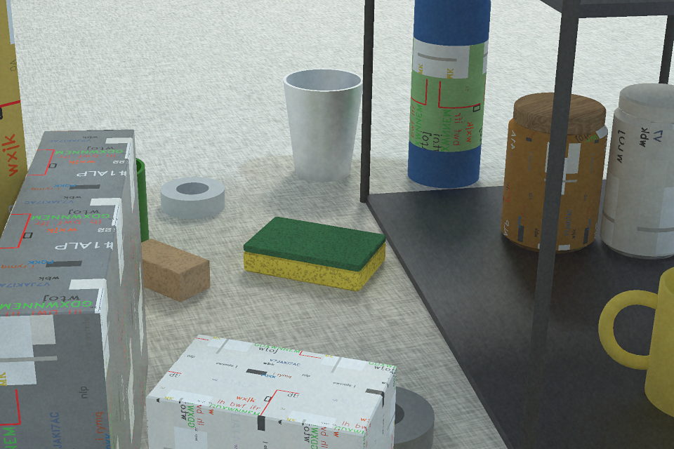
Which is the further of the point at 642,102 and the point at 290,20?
the point at 290,20

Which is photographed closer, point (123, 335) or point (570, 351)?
point (123, 335)

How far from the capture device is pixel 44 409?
544 millimetres

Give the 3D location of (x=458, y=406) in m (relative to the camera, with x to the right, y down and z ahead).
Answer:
(0.085, 0.127, 0.792)

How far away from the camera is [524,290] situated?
94.1 cm

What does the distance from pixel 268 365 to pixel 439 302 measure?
0.41 metres

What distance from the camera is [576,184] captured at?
97.8cm

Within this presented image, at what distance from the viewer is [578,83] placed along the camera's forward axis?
1.53 metres

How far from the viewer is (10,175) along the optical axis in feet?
2.26

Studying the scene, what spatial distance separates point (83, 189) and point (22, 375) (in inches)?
6.26

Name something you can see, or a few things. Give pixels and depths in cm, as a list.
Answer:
- mug (660, 342): 76.7 cm

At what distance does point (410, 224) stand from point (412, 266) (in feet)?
0.30

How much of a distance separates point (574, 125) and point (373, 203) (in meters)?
0.23

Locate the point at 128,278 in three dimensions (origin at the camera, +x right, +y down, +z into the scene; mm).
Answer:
(-127, 33, 689)

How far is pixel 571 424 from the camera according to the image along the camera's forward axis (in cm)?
76.1

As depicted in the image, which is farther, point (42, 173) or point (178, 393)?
point (42, 173)

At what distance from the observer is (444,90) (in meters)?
1.13

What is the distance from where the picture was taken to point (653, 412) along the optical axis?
775 millimetres
